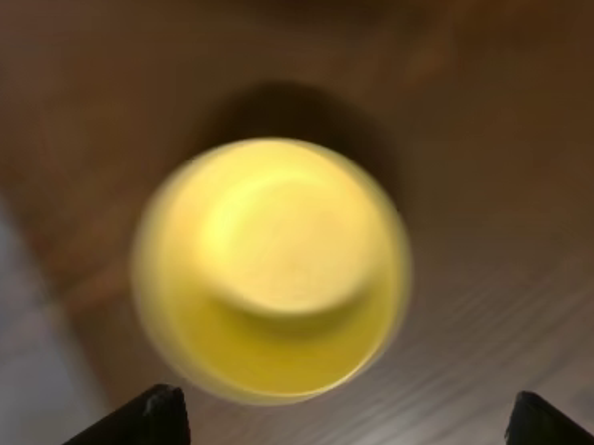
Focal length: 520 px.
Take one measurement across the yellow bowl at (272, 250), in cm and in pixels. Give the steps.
Physical size ≈ 12.8 cm
Edge pixels: (270, 138), (270, 404)
Size in the image = 404 - 138 = 266 px
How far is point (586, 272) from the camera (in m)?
0.27
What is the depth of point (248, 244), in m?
0.28
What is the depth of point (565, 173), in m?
0.26
